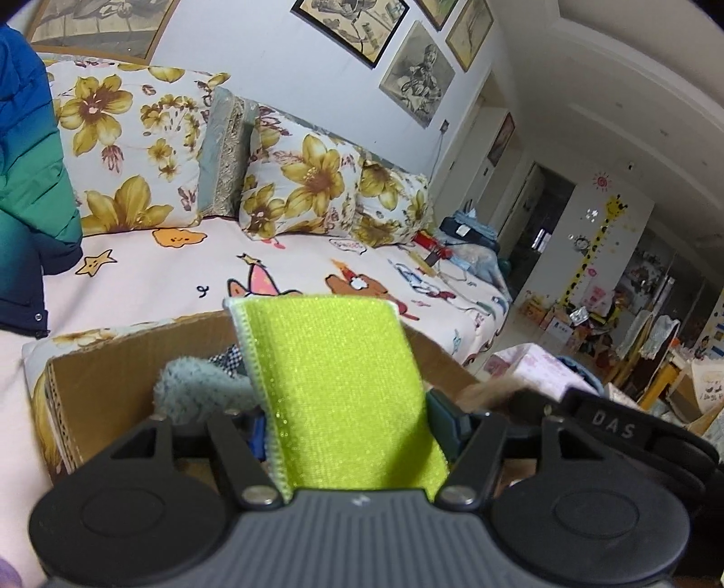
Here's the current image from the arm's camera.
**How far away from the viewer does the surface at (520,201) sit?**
about 3.739 m

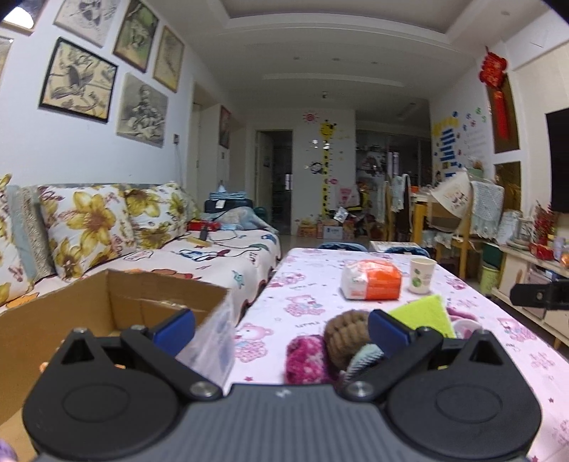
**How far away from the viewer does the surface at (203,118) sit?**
about 2.723 m

